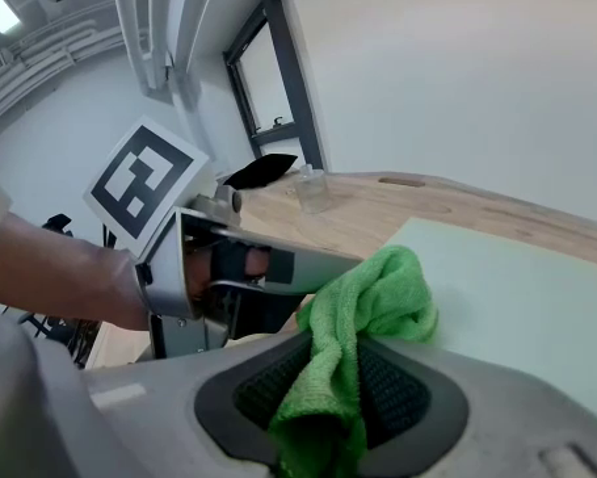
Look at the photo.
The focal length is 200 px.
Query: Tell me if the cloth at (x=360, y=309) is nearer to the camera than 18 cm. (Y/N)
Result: Y.
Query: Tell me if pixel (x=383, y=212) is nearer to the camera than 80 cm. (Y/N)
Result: Y.
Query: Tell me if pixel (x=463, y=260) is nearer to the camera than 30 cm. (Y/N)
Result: Y.
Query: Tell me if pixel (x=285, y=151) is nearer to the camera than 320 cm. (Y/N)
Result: Y.
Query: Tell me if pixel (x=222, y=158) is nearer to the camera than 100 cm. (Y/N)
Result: N.
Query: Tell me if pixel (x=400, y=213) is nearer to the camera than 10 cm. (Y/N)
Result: N.
